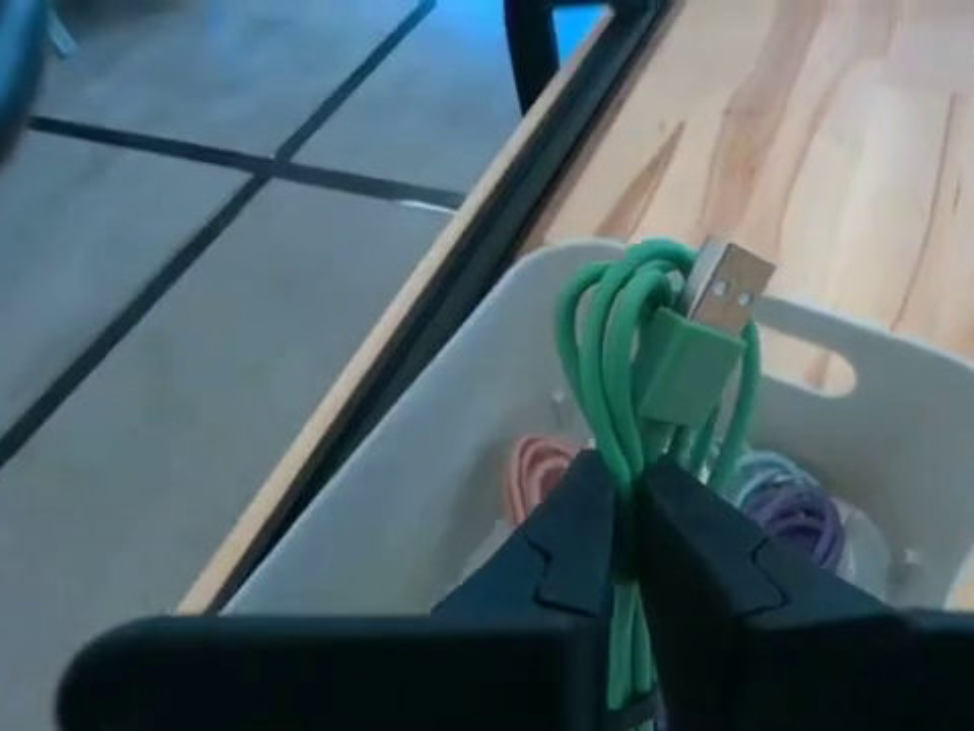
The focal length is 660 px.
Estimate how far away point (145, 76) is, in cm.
251.3
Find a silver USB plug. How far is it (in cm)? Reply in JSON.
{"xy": [729, 277], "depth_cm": 9.6}
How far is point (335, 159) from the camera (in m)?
1.999
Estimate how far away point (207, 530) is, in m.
1.302
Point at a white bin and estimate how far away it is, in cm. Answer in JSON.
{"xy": [914, 445], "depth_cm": 17.9}
